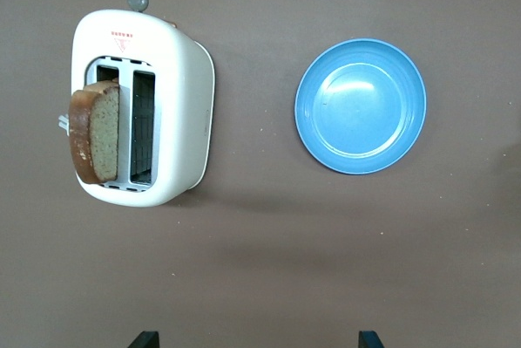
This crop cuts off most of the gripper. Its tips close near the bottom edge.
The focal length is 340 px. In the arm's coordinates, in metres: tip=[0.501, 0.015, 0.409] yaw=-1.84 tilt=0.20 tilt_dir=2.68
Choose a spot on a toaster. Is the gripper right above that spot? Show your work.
Toaster: pixel (163, 71)
Where the gripper would land: (284, 176)
Gap right in the image ~ -0.127 m
Gap up in the image ~ 0.153 m
Image right, in the arm's axes = (cos(yaw), sin(yaw)) = (cos(-1.84), sin(-1.84)) = (-0.266, -0.964)
Image up, in the arm's axes = (-sin(yaw), cos(yaw)) = (0.964, -0.266)
Move = gap right * image right + gap up * image up = -0.127 * (-0.266, -0.964) + 0.153 * (0.964, -0.266) = (0.181, 0.082) m
Goal = tip + move = (0.501, 0.015) + (0.181, 0.082) = (0.682, 0.097) m
Distance to move = sqrt(0.181**2 + 0.082**2) = 0.199 m
Lined up (within 0.02 m)? 0.199 >= 0.02, so no
